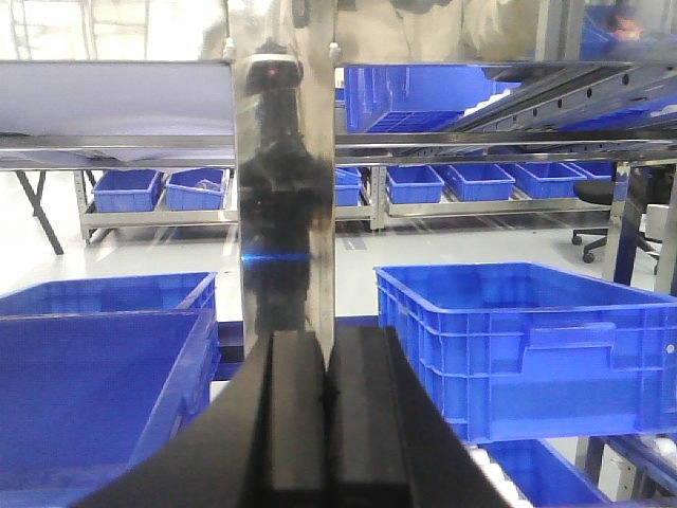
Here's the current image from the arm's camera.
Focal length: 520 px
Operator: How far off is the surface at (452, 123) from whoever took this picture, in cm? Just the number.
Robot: 68.5
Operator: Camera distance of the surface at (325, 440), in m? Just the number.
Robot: 0.085
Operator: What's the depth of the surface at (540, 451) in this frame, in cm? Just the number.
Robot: 93.7
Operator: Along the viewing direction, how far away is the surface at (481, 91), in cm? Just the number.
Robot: 61.9
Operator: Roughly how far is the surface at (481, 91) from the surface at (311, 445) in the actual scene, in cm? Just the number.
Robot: 60.1
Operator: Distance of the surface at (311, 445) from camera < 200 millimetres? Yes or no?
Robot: Yes
